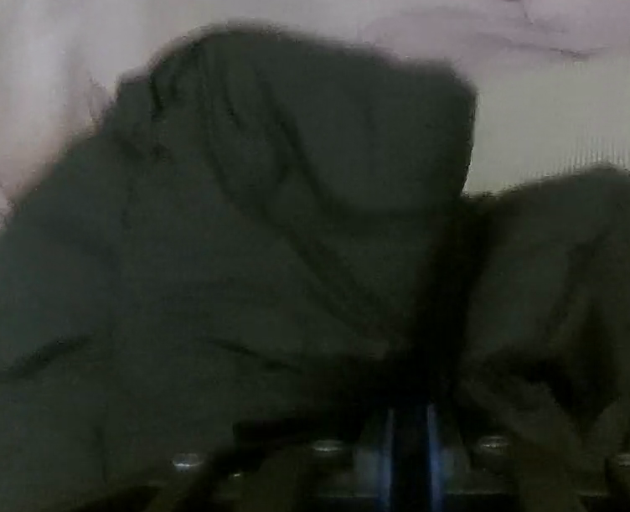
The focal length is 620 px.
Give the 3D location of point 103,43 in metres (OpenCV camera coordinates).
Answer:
(-0.260, -0.252, 0.691)

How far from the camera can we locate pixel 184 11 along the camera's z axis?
24.38 inches

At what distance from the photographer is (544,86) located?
0.419m

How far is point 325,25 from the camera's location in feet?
1.824

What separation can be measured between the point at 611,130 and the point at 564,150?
31 millimetres

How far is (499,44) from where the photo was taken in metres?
0.511

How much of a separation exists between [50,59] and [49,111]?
0.238 ft

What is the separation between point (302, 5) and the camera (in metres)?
0.547

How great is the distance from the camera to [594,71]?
40.4 cm

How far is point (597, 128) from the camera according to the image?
1.061 ft

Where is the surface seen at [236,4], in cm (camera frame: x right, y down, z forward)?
(-8.0, -23.7, 55.7)

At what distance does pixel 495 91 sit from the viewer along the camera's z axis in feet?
1.471

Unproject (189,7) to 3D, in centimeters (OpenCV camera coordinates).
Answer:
(-13.8, -25.9, 61.4)

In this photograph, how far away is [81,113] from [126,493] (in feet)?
2.532

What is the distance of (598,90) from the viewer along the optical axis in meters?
0.369
